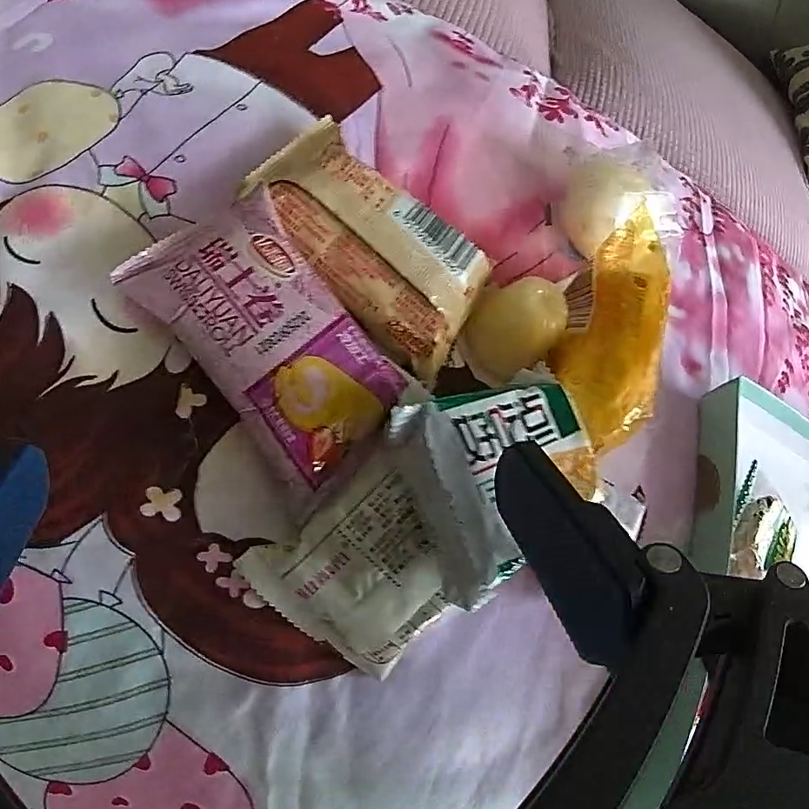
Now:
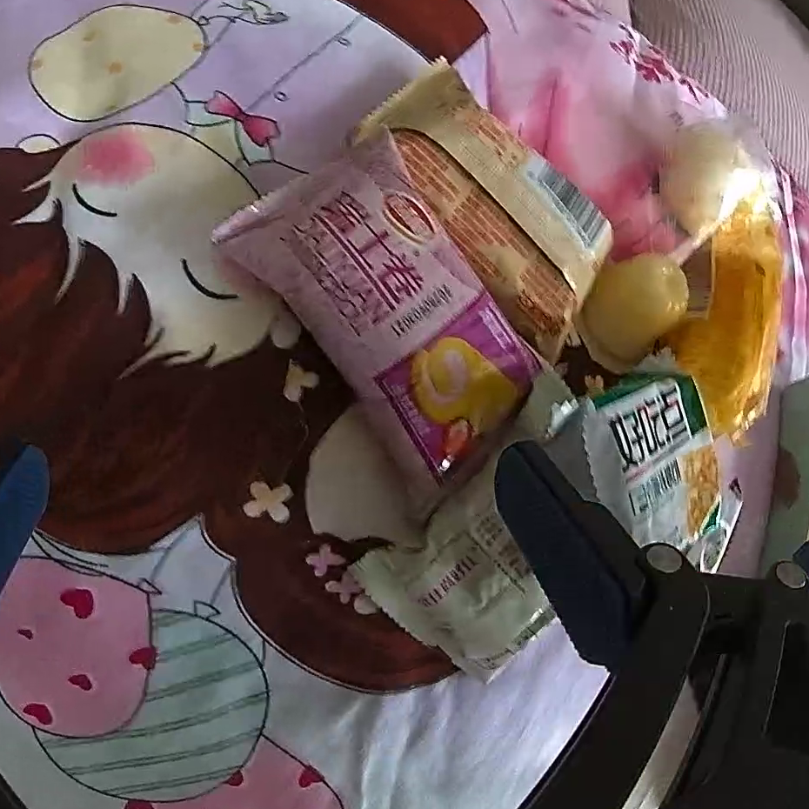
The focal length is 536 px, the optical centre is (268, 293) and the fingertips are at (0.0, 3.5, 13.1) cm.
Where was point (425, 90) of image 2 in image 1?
[306, 146]
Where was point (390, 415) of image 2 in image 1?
[262, 426]
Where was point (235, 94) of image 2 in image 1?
[141, 158]
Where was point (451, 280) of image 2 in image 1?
[309, 307]
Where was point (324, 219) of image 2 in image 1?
[200, 260]
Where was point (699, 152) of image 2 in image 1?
[591, 182]
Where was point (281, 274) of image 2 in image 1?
[167, 308]
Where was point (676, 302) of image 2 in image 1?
[552, 319]
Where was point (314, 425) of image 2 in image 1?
[203, 439]
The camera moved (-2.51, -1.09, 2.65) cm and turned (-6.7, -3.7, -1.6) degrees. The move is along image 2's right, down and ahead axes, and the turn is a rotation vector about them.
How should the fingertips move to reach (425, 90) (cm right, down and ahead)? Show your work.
Same point in image 1: (306, 146)
Lens distortion: too large to triangulate
Depth ≈ 17.4 cm
Right of the camera ≈ 5.6 cm
Down from the camera ≈ -7.2 cm
From the fingertips = (right, down, depth) − fingertips = (5.6, -7.2, 17.4) − (0.0, 3.5, 13.1) = (5.6, -10.7, 4.3) cm
Between the fingers? no
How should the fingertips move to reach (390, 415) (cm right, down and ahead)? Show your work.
Same point in image 1: (262, 426)
Lens distortion: small
Without the rotation = (262, 426) rotated by (6.7, 3.7, 1.6) degrees = (294, 361)
Shift in x = 294 − 390 = -96 px
Pixels from centre = 294 − 268 = 26 px
Depth = (focal length × move right − pixels from centre × move ahead) ÷ shift = (536 × (-2.51) − 26 × 2.65) ÷ (-96) = (-1345.36 − 68.9) ÷ (-96) = -1414.26 ÷ (-96) = 14.7 cm
Right of the camera ≈ 3.5 cm
Down from the camera ≈ 3.5 cm
From the fingertips = (right, down, depth) − fingertips = (3.5, 3.5, 14.7) − (0.0, 3.5, 13.1) = (3.5, 0.0, 1.6) cm
Between the fingers? no
